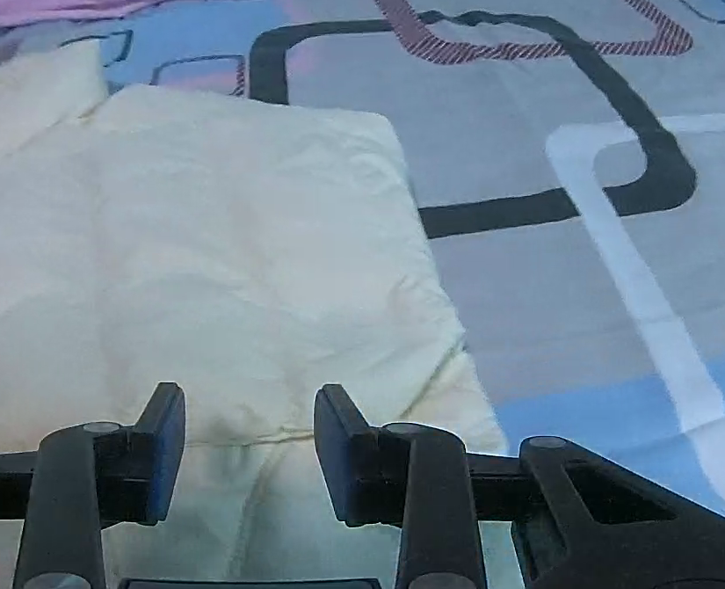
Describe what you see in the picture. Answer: Black gripper jaws are in front of a cream-white folded cloth item on a grey and blue sheet printed with rounded outline shapes.
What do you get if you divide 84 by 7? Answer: 84 divided by 7 is 12.
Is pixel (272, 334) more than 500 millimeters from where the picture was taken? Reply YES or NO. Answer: NO.
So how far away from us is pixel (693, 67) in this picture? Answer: 416 millimeters.
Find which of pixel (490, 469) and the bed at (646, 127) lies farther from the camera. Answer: The bed at (646, 127).
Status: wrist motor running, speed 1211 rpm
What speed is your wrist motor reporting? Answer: 1211 rpm
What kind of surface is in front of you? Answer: It is a surface covered with a patterned fabric sheet, which looks like a bed.
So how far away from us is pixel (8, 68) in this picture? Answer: 344 millimeters.
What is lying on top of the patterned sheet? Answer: A cream-white piece of folded fabric is lying on the patterned sheet.
